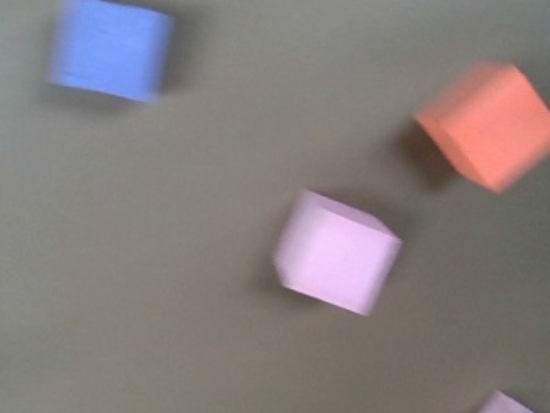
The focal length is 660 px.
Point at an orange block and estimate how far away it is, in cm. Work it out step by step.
Position in the image: (489, 124)
Edges: (449, 159), (536, 91)
Apparent span = √((536 - 449)² + (159 - 91)²) = 110 px
True span ≈ 7.3 cm
Distance = focal length × true span / apparent span = 660 × 7.3 / 110 = 43.8 cm
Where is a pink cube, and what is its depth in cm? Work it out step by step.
Position in the image: (335, 253)
Edges: (284, 233), (387, 273)
Apparent span = √((387 - 284)² + (273 - 233)²) = 110 px
True span ≈ 8.6 cm
Distance = focal length × true span / apparent span = 660 × 8.6 / 110 = 51.6 cm
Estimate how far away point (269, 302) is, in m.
0.540
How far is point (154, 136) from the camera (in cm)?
50.6
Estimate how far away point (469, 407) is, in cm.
56.6
